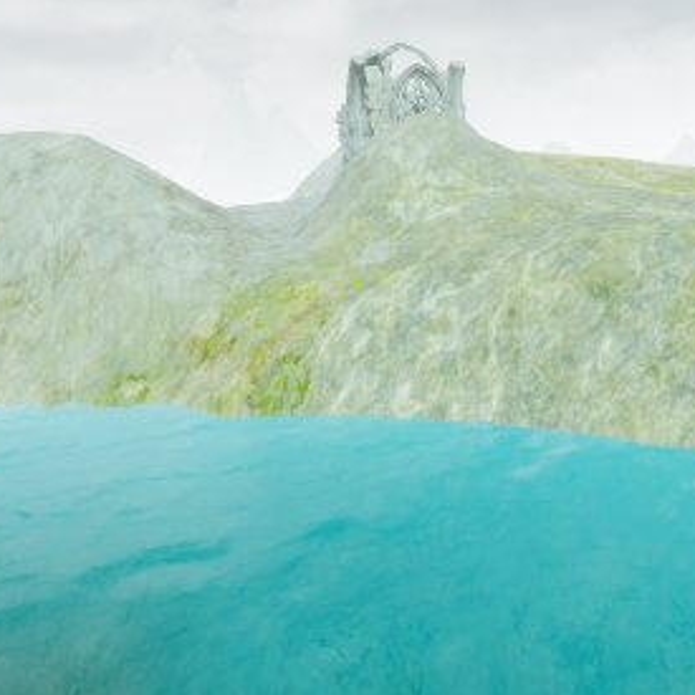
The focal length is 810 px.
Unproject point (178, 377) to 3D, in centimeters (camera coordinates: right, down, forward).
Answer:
(-443, 83, 2341)

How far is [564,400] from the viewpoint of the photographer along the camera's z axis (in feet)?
53.4

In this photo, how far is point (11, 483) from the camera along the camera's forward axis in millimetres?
22330

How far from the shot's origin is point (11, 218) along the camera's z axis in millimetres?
29561

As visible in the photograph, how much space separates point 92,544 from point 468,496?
30.3ft

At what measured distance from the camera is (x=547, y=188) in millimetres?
24342

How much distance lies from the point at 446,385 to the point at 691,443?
19.8 feet

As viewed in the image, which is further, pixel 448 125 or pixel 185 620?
pixel 448 125

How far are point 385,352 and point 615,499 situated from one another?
7.30m

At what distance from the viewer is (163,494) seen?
798 inches

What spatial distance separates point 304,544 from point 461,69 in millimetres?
42738

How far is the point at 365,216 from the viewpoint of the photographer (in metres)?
25.8

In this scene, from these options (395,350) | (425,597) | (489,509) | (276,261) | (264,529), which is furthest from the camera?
(276,261)

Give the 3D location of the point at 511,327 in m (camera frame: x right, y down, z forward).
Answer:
(3.82, -0.46, 18.10)

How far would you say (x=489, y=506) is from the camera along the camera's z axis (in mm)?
15598

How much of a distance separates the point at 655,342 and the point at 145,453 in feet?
42.7

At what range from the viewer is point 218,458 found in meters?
20.1

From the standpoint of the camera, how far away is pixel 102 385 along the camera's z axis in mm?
24521

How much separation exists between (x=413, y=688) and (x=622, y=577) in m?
3.81

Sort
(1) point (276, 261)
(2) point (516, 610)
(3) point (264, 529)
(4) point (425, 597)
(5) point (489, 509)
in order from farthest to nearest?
(1) point (276, 261) → (3) point (264, 529) → (5) point (489, 509) → (4) point (425, 597) → (2) point (516, 610)

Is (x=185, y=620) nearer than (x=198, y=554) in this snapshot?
Yes

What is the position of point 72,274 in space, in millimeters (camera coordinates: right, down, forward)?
(-8287, -2295, 27157)

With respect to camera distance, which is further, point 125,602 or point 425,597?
point 125,602
